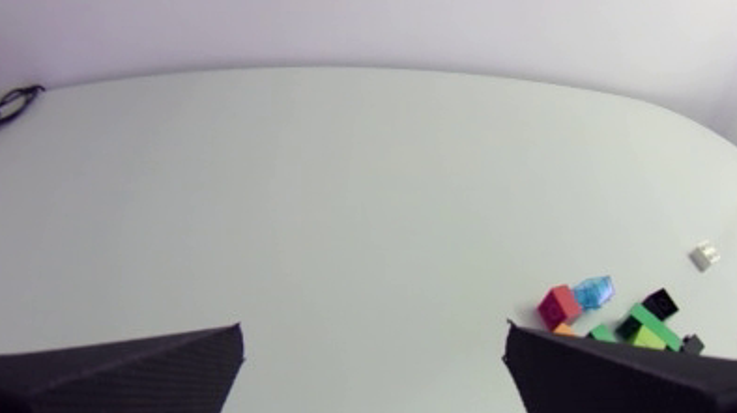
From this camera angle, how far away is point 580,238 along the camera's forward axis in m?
0.430

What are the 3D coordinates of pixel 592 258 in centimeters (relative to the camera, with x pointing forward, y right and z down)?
(40.9, 24.0, 5.4)

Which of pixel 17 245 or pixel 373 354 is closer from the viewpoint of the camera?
pixel 373 354

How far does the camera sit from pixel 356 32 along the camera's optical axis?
617 millimetres

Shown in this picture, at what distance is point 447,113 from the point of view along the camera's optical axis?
57.7 cm

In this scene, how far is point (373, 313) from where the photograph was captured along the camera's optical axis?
1.121ft

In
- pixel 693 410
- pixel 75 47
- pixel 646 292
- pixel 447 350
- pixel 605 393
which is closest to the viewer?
pixel 693 410

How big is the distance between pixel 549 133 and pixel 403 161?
0.249 meters

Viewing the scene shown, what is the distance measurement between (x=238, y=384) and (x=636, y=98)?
0.916 m

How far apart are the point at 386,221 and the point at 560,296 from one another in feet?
0.591

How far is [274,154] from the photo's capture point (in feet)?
1.550

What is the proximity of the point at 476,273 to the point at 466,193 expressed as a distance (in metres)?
0.111

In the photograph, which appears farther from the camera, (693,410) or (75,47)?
(75,47)

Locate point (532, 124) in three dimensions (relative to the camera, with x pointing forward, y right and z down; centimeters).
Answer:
(59.0, 24.2, -12.3)

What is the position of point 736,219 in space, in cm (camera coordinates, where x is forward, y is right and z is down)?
(50.5, 60.5, 1.3)

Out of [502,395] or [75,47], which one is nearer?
[502,395]

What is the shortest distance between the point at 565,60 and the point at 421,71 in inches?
11.20

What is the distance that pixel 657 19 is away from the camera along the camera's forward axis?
2.079 ft

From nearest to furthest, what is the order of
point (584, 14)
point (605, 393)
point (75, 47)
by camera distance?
point (605, 393), point (75, 47), point (584, 14)

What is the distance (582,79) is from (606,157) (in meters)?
0.255

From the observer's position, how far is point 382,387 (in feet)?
0.967

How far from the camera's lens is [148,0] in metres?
0.510

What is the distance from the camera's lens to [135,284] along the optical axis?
33.0cm
